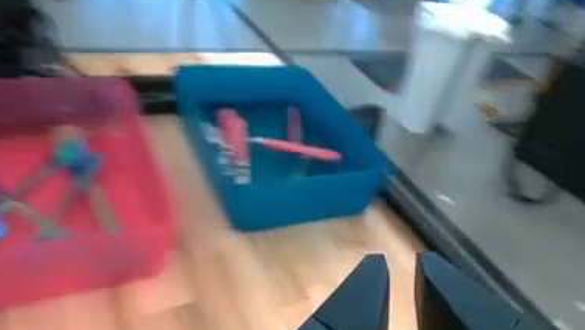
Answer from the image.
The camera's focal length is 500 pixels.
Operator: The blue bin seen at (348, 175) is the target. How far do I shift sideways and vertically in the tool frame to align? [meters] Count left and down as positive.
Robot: +0.021, +0.117
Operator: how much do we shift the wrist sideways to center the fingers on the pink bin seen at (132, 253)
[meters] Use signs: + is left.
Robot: +0.192
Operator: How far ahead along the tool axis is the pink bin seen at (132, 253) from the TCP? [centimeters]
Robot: 25.7
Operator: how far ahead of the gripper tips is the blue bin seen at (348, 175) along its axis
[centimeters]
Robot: 39.3
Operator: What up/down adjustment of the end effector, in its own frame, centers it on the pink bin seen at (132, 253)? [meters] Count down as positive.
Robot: +0.135
